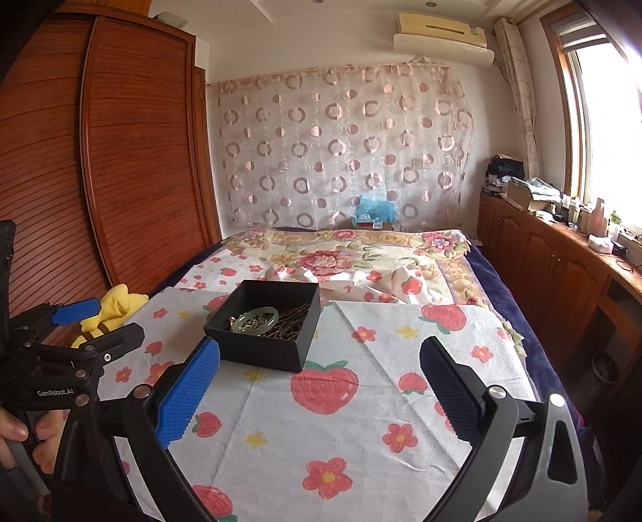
### At what distance from the camera does pixel (445, 191) appear?
~6.0 ft

### Determine the additional camera distance of pixel (300, 82) over pixel (256, 431).
~4.7 ft

### Determine whether pixel (371, 94) is positioned at a distance of less than 10 ft from the camera.
Yes

### Find the distance between pixel (300, 82) and pixel (425, 174).
~4.3 ft

### Let me know the depth of pixel (244, 81).
~5.5 ft

### From where this photo was taken, how far away is pixel (425, 174)?
~6.0 ft

